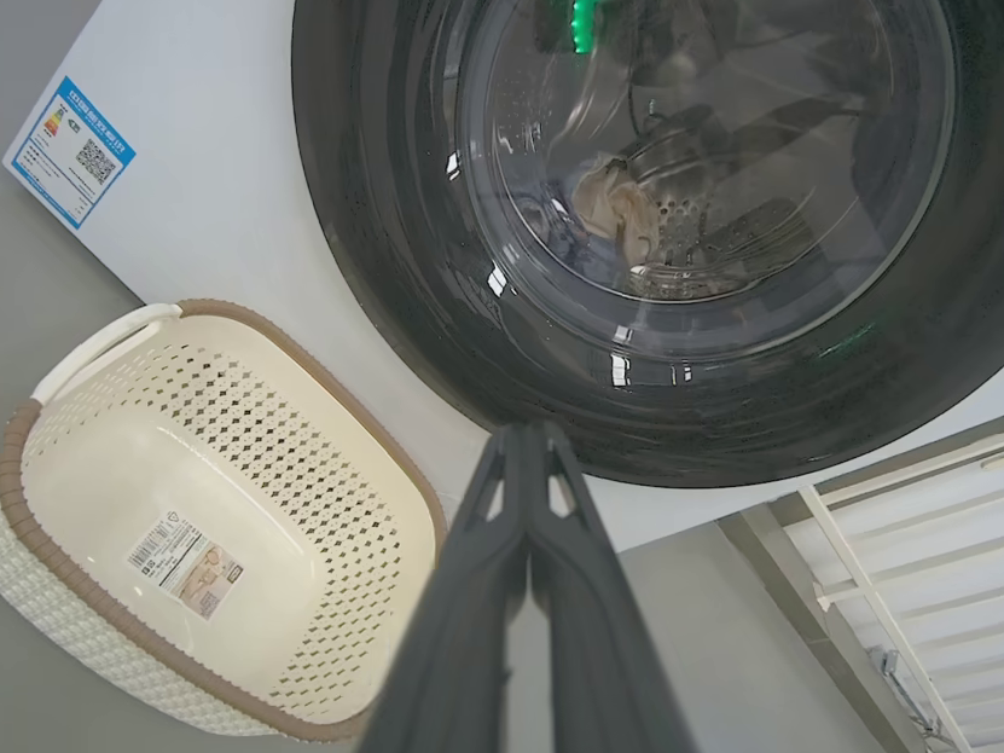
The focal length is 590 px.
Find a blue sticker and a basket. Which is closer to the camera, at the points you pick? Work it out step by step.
Blue sticker: at (75, 155), depth ≈ 43.2 cm
Basket: at (209, 523), depth ≈ 47.6 cm
Comparison: 43.2 < 47.6
Closer: blue sticker
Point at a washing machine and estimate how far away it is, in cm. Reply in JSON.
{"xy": [741, 187], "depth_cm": 40.3}
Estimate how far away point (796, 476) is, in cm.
41.6
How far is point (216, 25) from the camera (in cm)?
36.1
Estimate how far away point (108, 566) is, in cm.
40.5
